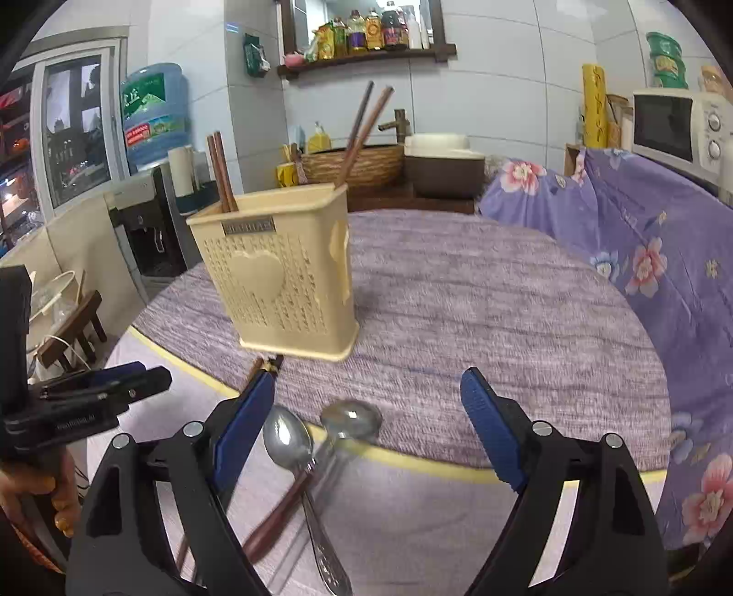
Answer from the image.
Looking at the spot at pixel (x=445, y=294) and the spot at pixel (x=542, y=206), what sits nearer the lens is the spot at pixel (x=445, y=294).
Between the spot at pixel (x=290, y=173) and the spot at pixel (x=414, y=289), the one more in the foreground is the spot at pixel (x=414, y=289).
The spot at pixel (x=542, y=206) lies at a distance from the spot at pixel (x=290, y=173) of about 0.964 m.
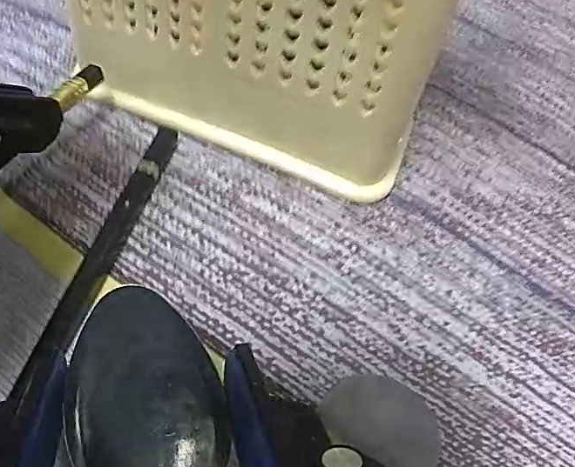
Looking at the spot at pixel (x=174, y=249) and the spot at pixel (x=181, y=365), what sits nearer the lens is the spot at pixel (x=181, y=365).
Between the spot at pixel (x=287, y=96) and the spot at pixel (x=148, y=404), the one more in the foreground is the spot at pixel (x=148, y=404).
The spot at pixel (x=284, y=63) lies at a distance from the spot at pixel (x=132, y=383) of about 0.102 m.
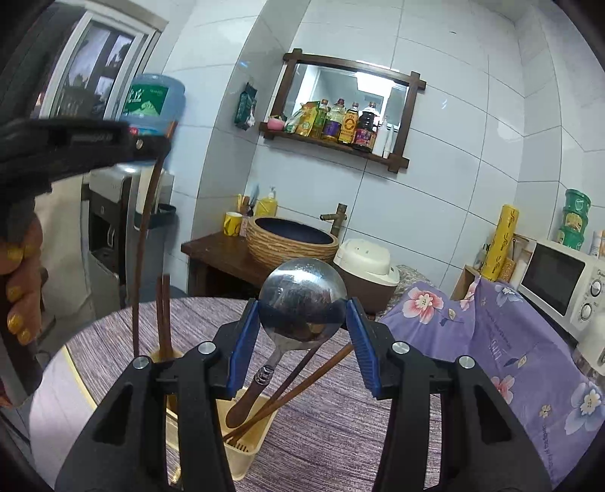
Looking at the spot at pixel (x=354, y=399) and the spot at pixel (x=383, y=145), what sits nearer the lens is the spot at pixel (x=354, y=399).
Between the spot at pixel (x=494, y=207) and the spot at pixel (x=115, y=174), the one more in the foreground is the spot at pixel (x=115, y=174).
The spot at pixel (x=494, y=207) lies at a distance from the spot at pixel (x=354, y=399) of about 1.185 m.
